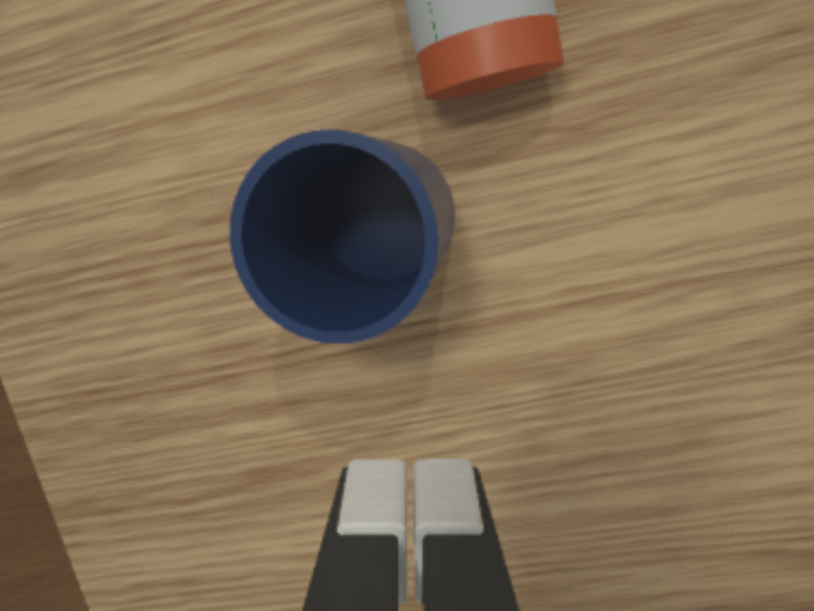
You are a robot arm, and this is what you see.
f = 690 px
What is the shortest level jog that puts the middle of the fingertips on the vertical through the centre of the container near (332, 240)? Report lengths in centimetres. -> 4.5
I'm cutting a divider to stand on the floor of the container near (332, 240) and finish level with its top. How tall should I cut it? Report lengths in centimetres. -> 9.4
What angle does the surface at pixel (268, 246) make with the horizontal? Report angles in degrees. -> 90
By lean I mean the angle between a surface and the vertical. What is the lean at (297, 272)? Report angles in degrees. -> 0
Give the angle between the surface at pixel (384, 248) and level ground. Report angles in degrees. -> 0
